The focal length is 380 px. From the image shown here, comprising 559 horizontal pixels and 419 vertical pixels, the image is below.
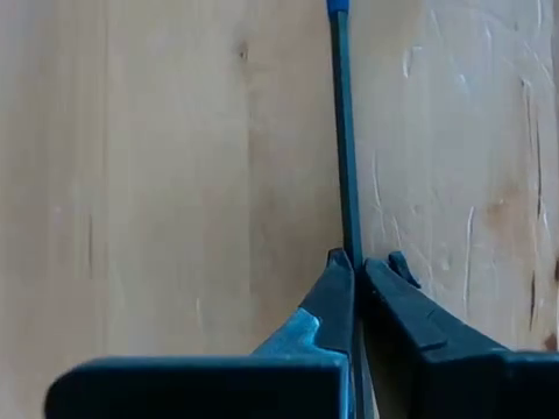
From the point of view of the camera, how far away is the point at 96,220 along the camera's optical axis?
0.108m

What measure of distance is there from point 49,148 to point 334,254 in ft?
0.270

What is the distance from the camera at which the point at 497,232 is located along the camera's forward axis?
3.61 inches

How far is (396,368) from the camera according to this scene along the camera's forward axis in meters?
0.065

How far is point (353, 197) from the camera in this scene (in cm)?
9.8

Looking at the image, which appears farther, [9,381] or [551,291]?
[9,381]

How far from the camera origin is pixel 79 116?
0.352ft

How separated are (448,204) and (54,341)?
113 millimetres

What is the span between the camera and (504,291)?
0.301ft

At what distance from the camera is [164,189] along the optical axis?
10.5cm

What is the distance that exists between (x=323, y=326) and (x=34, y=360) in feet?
0.294

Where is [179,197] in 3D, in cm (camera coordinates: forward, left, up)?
(10.4, 2.6, 0.3)

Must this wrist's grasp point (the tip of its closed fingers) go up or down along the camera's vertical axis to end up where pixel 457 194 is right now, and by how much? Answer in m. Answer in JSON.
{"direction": "up", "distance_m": 0.023}

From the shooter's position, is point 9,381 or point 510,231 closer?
point 510,231

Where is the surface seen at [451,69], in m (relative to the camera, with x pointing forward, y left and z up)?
(0.092, -0.044, 0.036)

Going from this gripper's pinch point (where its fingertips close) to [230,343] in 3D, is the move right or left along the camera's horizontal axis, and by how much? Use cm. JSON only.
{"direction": "left", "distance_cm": 3.6}

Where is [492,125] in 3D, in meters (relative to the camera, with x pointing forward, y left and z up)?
(0.091, -0.055, 0.022)

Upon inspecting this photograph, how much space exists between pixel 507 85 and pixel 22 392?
154 mm

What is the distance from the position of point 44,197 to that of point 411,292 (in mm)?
99

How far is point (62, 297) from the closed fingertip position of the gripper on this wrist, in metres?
0.082

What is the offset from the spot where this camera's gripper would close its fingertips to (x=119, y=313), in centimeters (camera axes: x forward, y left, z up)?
(0.1, 6.6, -0.9)

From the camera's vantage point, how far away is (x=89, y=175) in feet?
0.354

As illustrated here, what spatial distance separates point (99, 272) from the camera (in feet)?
0.355

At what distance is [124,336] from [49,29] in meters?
0.084
